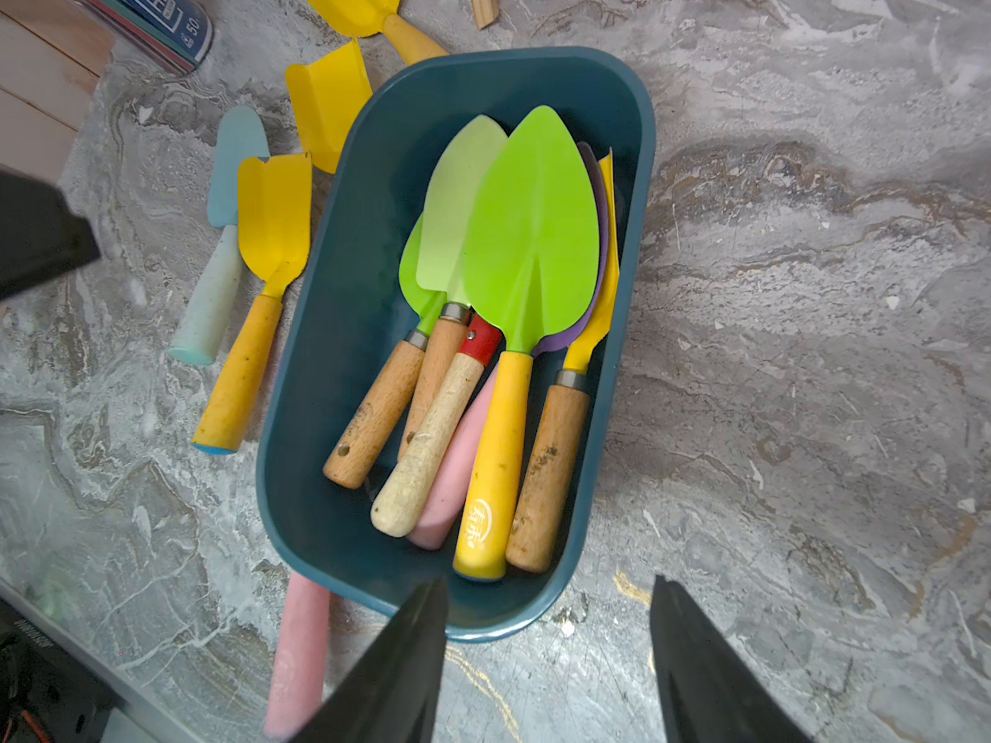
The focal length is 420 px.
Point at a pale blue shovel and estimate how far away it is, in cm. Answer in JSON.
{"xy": [194, 347], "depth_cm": 27.8}
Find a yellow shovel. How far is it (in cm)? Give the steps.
Position in the image: (276, 181)
Endpoints: (232, 453), (283, 155)
Size in the image = √((283 - 232)² + (453 - 155)²) = 302 px
Physical size ≈ 19.9 cm
Depth = focal length × physical size / size in the image = 420 × 19.9 / 302 = 27.7 cm
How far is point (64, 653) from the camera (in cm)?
30.0
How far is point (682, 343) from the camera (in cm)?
22.2
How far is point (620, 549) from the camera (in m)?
0.21
